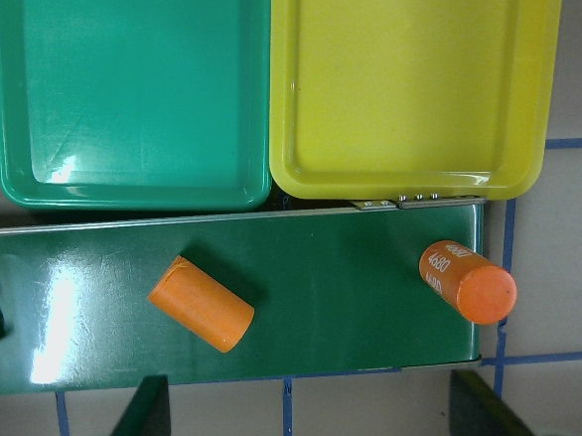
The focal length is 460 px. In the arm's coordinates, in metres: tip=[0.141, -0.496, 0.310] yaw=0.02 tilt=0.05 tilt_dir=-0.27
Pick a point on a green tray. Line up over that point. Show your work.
Green tray: pixel (129, 82)
Spot straight below the gripper: (273, 247)
Gap right in the picture ≈ -0.129 m
Gap up in the picture ≈ 0.153 m
Picture right, in the arm's axes = (cos(yaw), sin(yaw)) = (cos(0.02), sin(0.02)) = (1.000, 0.020)
Picture up, in the arm's axes = (-sin(yaw), cos(yaw)) = (-0.020, 1.000)
Move = gap right · picture right + gap up · picture up = -0.129 · (1.000, 0.020) + 0.153 · (-0.020, 1.000) = (-0.132, 0.150) m
Goal = tip + move = (0.141, -0.496) + (-0.132, 0.150) = (0.009, -0.346) m
Length of the move = √((-0.132)² + 0.150²) = 0.200 m
Lined up already (within 0.02 m)? 0.200 ≥ 0.02, so no
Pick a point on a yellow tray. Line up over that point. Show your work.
Yellow tray: pixel (412, 82)
Spot straight below the gripper: (273, 247)
Gap right in the picture ≈ 0.144 m
Gap up in the picture ≈ 0.147 m
Picture right, in the arm's axes = (cos(yaw), sin(yaw)) = (cos(0.02), sin(0.02)) = (1.000, 0.020)
Picture up, in the arm's axes = (-sin(yaw), cos(yaw)) = (-0.020, 1.000)
Move = gap right · picture right + gap up · picture up = 0.144 · (1.000, 0.020) + 0.147 · (-0.020, 1.000) = (0.141, 0.150) m
Goal = tip + move = (0.141, -0.496) + (0.141, 0.150) = (0.282, -0.346) m
Length of the move = √(0.141² + 0.150²) = 0.206 m
Lined up already (within 0.02 m)? 0.206 ≥ 0.02, so no
